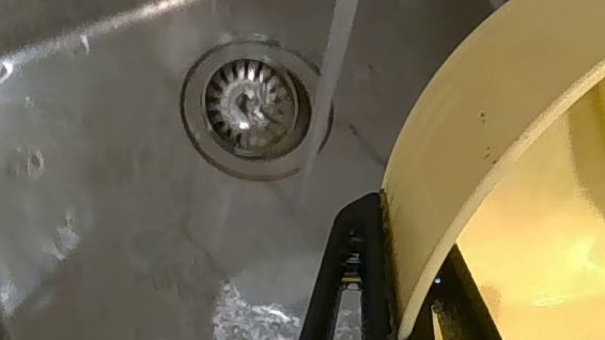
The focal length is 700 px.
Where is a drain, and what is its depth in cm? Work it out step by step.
Location: (246, 99)
Edges: (236, 176), (256, 39)
Apparent size = √((256 - 236)² + (176 - 39)²) = 138 px
True size ≈ 11.4 cm
Distance from the camera = focal length × true size / apparent size = 700 × 11.4 / 138 = 57.8 cm
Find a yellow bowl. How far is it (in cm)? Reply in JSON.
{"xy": [598, 273], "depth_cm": 18.8}
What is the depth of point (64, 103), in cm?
51.9
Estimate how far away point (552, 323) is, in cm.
18.7
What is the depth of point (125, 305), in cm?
49.7
